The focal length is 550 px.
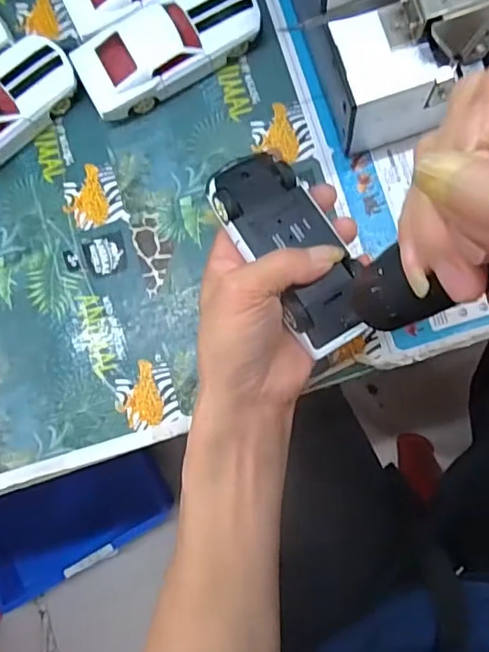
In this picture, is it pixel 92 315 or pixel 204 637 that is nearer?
pixel 204 637

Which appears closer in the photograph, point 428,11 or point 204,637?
point 428,11

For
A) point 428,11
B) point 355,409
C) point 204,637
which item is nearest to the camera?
point 428,11

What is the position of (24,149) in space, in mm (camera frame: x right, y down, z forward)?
(-159, -128, 396)

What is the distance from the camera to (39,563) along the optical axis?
1142 millimetres

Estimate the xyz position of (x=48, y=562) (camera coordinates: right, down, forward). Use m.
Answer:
(-0.393, 0.476, 1.149)

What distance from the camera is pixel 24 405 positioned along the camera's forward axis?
390 millimetres

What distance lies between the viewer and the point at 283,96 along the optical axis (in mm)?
377

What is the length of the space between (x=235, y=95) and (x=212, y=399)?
21.9 cm

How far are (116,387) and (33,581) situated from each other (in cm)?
95.2

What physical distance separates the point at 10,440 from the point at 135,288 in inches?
5.30

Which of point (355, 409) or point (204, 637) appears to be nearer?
point (204, 637)

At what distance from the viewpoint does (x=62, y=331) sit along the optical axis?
387 millimetres

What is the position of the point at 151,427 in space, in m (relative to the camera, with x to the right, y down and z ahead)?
(-0.063, 0.068, 0.377)

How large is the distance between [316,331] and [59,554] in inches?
41.00

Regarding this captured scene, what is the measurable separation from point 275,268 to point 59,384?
186 millimetres

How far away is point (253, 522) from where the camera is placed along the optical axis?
0.321 m

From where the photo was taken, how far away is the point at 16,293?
0.391 meters

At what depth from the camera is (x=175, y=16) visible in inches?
14.12

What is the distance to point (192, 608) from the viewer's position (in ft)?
1.068

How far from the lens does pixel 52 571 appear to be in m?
1.153

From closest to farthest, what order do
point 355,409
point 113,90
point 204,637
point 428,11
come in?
point 428,11, point 204,637, point 113,90, point 355,409

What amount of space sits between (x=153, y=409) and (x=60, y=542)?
0.916 m
